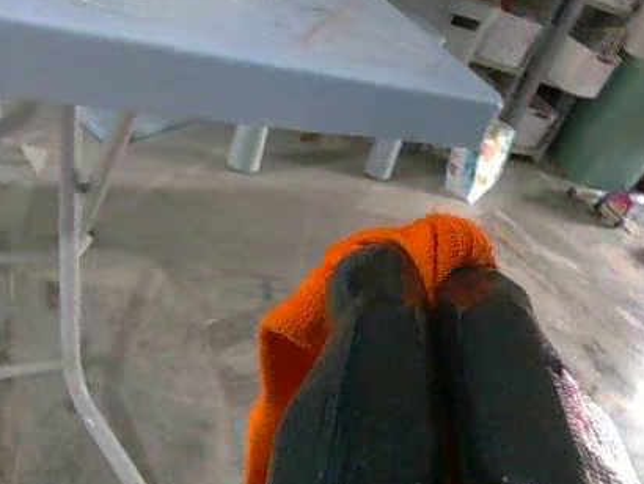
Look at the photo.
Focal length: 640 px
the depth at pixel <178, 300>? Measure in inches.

48.5

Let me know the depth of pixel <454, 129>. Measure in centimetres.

49.6

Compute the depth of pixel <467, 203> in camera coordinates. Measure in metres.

1.827

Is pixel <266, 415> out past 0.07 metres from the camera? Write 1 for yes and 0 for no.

1

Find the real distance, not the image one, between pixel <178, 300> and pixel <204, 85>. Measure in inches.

34.3

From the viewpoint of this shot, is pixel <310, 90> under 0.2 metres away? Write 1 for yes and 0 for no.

0

